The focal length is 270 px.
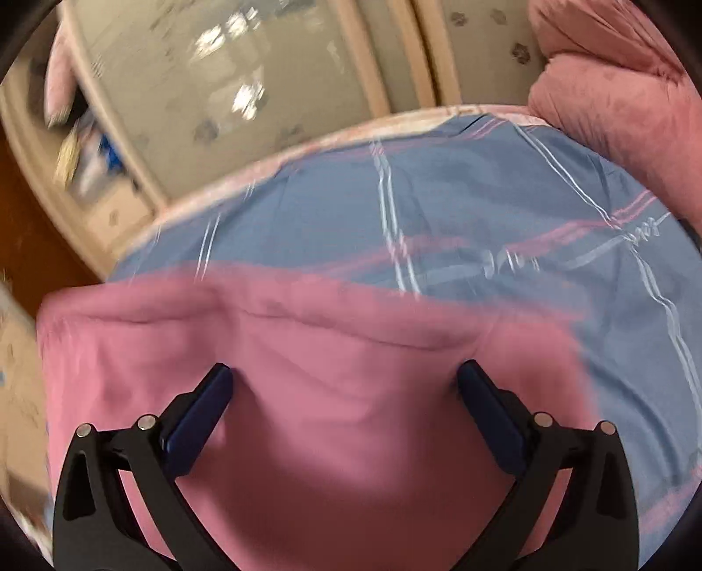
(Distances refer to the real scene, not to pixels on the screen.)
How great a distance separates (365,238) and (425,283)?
0.108 meters

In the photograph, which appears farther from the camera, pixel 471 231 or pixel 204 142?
pixel 204 142

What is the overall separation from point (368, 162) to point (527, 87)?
0.690m

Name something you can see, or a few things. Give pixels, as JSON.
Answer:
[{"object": "rolled pink quilt", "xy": [614, 97]}]

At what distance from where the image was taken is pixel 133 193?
0.753m

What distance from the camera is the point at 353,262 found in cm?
32.1

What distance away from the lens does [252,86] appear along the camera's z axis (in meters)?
0.556

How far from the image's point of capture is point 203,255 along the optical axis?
0.414 meters

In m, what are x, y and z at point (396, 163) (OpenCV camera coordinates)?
(0.089, -0.220, 0.446)

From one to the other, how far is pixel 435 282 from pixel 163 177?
901 millimetres

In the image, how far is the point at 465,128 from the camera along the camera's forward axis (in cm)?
47.4

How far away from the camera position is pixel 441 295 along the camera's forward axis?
0.257 metres

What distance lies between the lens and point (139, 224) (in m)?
0.858

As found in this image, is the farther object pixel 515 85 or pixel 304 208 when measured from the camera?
pixel 515 85

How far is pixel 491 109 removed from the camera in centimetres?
53.1

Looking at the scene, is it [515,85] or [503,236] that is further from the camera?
[515,85]

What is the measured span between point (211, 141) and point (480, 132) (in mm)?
723

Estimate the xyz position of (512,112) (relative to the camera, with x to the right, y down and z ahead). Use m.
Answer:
(0.431, -0.451, 0.498)
